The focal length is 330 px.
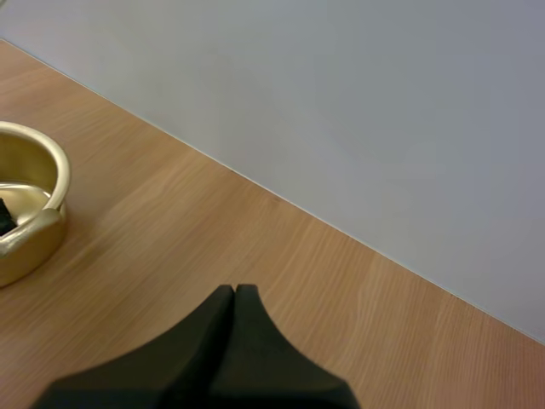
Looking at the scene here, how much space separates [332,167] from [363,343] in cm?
17.1

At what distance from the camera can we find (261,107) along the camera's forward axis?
332mm

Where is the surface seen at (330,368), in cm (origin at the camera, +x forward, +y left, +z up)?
(28.7, -4.9, -14.1)

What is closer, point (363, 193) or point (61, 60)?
point (363, 193)

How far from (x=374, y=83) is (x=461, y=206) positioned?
131 millimetres

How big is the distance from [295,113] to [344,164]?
0.068 metres

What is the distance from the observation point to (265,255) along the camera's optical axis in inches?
13.71

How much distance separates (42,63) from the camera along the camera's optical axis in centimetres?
48.8

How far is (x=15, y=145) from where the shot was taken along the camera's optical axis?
1.036ft

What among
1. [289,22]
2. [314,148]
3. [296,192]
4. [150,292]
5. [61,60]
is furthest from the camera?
[61,60]

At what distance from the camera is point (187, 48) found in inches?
13.14

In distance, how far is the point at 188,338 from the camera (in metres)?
0.073

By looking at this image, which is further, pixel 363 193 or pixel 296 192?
pixel 296 192

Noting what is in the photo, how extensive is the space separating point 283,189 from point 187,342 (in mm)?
327

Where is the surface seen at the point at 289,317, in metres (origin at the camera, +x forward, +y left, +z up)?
(0.310, -0.014, -0.103)

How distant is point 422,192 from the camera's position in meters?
0.297

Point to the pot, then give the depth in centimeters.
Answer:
(25, 243), 25.9 centimeters

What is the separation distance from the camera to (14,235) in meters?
0.240
